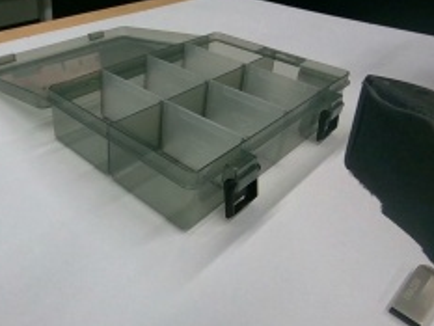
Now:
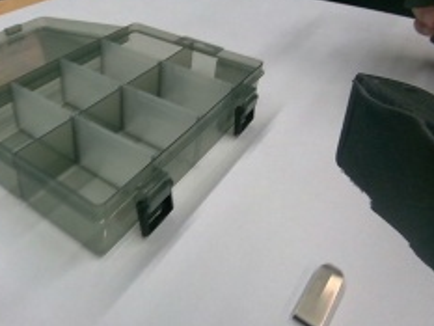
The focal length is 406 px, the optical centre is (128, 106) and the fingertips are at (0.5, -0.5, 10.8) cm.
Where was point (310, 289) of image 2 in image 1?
[408, 286]
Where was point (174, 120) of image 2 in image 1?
[260, 113]
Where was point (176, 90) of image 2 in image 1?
[259, 91]
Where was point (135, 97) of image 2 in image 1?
[220, 92]
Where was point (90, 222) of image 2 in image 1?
[183, 190]
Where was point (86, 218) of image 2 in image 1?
[180, 186]
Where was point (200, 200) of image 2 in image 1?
[284, 193]
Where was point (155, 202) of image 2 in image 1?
[243, 181]
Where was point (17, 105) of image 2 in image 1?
[105, 91]
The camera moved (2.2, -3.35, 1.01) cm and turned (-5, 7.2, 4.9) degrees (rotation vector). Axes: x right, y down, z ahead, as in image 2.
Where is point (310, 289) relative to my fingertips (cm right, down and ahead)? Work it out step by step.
Match in image 1: (408, 286)
Lens distortion: small
Without the rotation = (408, 286) rotated by (5, -7.2, -4.9) degrees = (343, 214)
Shift in y = 214 - 289 = -75 px
Pixels from centre = 214 - 106 = 108 px
Depth = (focal length * move down - pixels from centre * move ahead) / shift = (406 * (-3.35) - 108 * 1.01) / (-75) = (-1360.1 - 109.08) / (-75) = -1469.18 / (-75) = 19.6 cm
Right of the camera: about 8.9 cm
Down from the camera: about 9.0 cm
Offset = (right, down, depth) - fingertips = (8.9, 9.0, 19.6) - (0.5, -0.5, 10.8) = (8.4, 9.5, 8.8) cm
Would closing now pinch that exact spot? no
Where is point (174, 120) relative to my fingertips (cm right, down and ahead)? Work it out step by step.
Match in image 1: (260, 113)
Lens distortion: small
Without the rotation = (260, 113) rotated by (5, -7.2, -4.9) degrees = (205, 69)
Shift in y = 69 - 120 = -51 px
Pixels from centre = 69 - 106 = -37 px
Depth = (focal length * move down - pixels from centre * move ahead) / shift = (406 * (-3.35) - (-37) * 1.01) / (-51) = (-1360.1 - (-37.37)) / (-51) = -1322.73 / (-51) = 25.9 cm
Right of the camera = (x - centre x) * depth / focal length = (174 - 128) * 25.9 / 406 = 2.9 cm
Down from the camera = (y - centre y) * depth / focal length = (120 - 106) * 25.9 / 406 = 0.9 cm
Offset = (right, down, depth) - fingertips = (2.9, 0.9, 25.9) - (0.5, -0.5, 10.8) = (2.4, 1.4, 15.1) cm
Would closing now pinch that exact spot? no
